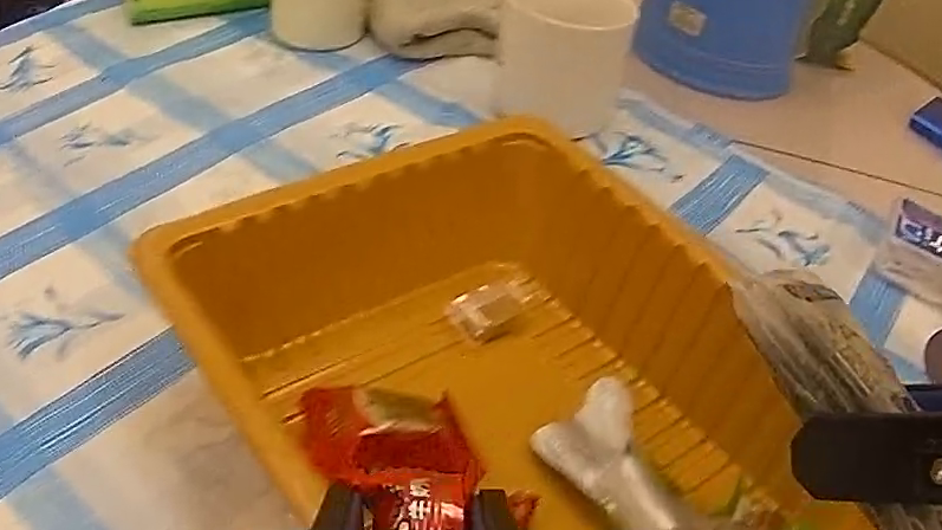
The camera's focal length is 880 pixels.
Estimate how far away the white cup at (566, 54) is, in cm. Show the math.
Physical span ≈ 8.1 cm
Edges: (497, 42), (628, 66)
Span in the image = √((628 − 497)² + (66 − 42)²) = 133 px
Distance = focal length × physical span ÷ span in the image = 880 × 8.1 ÷ 133 = 53.6 cm
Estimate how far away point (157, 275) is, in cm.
32.1
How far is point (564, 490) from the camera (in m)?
0.346
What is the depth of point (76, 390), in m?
0.362
